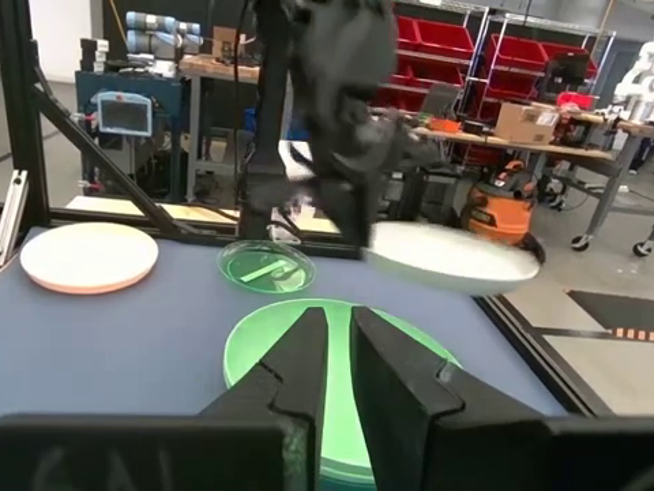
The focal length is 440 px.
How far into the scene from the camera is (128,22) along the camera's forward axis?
2.205 meters

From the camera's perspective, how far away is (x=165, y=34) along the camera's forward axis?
2297 millimetres

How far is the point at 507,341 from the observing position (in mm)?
642

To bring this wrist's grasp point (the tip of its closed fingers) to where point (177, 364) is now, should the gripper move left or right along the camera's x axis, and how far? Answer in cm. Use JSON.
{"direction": "left", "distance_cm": 16.5}

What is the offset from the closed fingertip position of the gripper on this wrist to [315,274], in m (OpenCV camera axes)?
(-0.022, 0.028, 0.600)

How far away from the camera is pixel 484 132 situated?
3.291m

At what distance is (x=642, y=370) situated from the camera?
2333mm

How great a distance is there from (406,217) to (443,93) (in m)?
1.146

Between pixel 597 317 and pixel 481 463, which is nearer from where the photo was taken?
pixel 481 463

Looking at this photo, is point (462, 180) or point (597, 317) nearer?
point (597, 317)

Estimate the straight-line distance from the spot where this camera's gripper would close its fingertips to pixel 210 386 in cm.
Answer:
38.4

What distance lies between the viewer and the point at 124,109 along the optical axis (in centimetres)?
222.4

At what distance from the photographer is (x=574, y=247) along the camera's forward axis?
3.737 m

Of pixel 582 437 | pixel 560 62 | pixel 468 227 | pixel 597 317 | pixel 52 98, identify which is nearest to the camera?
pixel 582 437

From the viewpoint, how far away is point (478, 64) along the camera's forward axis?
4683mm

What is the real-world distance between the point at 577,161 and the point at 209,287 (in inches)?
142.65

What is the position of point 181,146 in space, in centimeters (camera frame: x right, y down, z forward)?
(-90.9, -61.6, 268.9)

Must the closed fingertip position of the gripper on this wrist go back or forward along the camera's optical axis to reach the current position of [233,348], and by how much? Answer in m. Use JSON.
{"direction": "forward", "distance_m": 0.324}

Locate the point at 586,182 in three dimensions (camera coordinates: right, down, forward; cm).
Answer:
(219.7, -53.9, 392.7)

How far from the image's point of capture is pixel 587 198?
4.680 metres

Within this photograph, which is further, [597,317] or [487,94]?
[487,94]

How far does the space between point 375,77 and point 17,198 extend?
0.568 meters

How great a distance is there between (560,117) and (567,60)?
135.5 centimetres

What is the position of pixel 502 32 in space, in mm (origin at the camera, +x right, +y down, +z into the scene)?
(1752, -2151, 4590)

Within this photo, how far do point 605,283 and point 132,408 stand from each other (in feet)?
11.651

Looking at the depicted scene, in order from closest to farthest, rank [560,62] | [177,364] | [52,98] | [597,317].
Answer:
[177,364] → [52,98] → [597,317] → [560,62]

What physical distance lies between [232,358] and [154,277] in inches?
10.08
